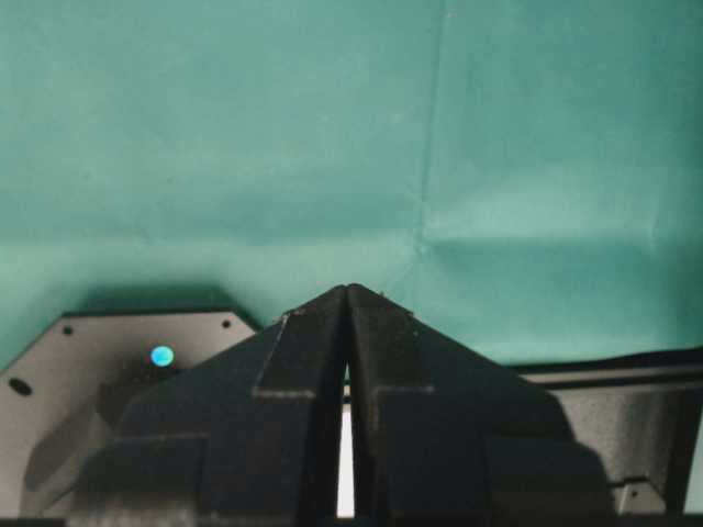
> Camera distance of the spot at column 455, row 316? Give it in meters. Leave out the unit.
0.387
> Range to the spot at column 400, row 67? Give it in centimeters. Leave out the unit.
33.9
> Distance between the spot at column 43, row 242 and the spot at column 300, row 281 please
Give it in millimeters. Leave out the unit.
126
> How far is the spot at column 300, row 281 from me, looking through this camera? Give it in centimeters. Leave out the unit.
37.0
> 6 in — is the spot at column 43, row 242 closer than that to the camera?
No.
